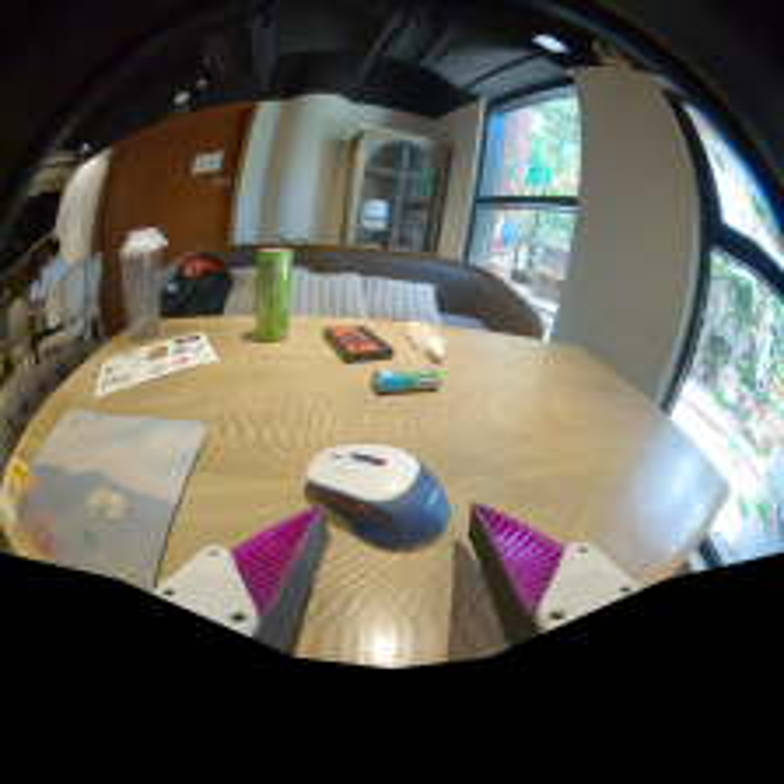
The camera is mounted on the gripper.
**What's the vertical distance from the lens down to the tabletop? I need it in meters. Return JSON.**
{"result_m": 0.185}

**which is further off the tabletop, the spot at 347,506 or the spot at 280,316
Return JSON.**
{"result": "spot at 280,316"}

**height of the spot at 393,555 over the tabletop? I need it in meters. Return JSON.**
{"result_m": 0.000}

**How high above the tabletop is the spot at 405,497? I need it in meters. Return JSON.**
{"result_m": 0.035}

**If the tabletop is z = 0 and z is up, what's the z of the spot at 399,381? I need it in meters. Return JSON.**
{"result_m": 0.018}

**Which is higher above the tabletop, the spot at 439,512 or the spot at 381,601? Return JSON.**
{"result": "spot at 439,512"}

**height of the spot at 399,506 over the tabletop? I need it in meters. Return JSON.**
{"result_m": 0.032}

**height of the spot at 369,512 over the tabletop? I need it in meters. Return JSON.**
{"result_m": 0.023}

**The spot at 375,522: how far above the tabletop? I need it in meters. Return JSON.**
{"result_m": 0.017}

